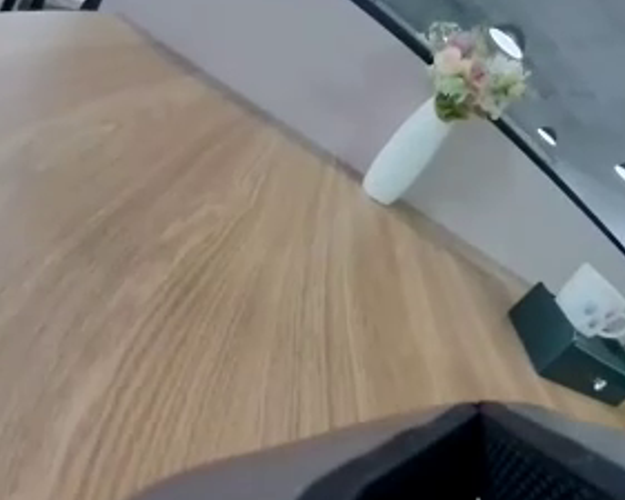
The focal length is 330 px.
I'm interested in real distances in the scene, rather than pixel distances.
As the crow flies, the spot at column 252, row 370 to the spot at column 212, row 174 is 21 cm.
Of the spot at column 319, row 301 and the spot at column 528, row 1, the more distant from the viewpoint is the spot at column 528, row 1.
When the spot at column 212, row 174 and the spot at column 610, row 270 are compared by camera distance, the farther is the spot at column 610, row 270.
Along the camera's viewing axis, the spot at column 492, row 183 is 60 cm out.
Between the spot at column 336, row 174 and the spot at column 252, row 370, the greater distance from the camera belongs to the spot at column 336, row 174.
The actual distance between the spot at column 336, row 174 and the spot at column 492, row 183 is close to 32 cm.
